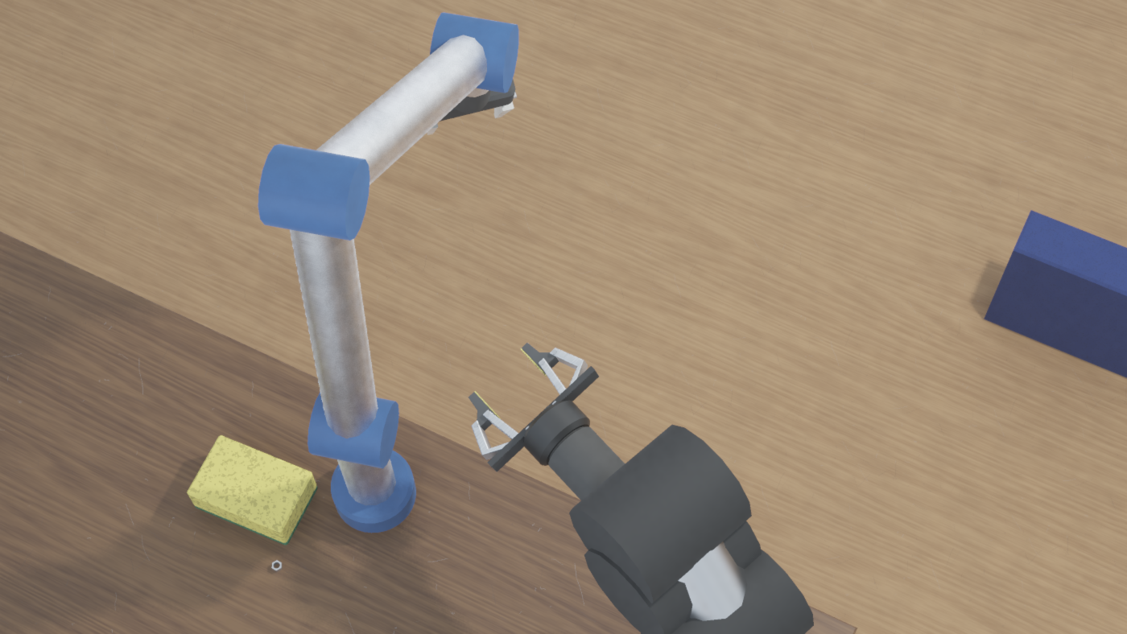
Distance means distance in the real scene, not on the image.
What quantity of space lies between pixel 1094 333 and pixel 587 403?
77.6 centimetres

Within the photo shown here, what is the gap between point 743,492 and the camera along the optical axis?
1470 millimetres

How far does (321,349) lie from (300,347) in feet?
4.042

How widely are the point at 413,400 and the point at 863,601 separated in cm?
74.7

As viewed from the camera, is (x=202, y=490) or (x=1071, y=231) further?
(x=1071, y=231)

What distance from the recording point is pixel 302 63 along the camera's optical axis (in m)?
2.954

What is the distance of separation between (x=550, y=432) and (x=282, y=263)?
130.0 cm

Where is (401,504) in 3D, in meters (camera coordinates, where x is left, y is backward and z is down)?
(0.166, -1.742, 0.191)

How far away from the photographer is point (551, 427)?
61.60 inches

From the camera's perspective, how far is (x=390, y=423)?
1.621 meters

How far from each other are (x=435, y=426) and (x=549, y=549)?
0.901 metres

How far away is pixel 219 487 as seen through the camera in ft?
5.733

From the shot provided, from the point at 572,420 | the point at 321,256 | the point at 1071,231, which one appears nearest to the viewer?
the point at 321,256

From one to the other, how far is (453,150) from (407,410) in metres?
0.481

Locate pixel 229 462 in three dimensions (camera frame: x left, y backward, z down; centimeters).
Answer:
(34.5, -176.0, 15.0)

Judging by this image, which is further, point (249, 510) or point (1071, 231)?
point (1071, 231)

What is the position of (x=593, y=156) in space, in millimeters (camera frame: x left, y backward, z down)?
(-50, -2853, -268)

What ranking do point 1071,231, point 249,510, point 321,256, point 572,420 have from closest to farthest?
point 321,256, point 572,420, point 249,510, point 1071,231

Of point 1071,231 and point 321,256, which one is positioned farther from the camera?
point 1071,231

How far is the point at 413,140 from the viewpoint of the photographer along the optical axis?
1.449m

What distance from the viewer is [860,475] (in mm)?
2579

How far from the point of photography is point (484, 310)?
107.21 inches

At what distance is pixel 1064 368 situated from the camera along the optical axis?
2654 mm
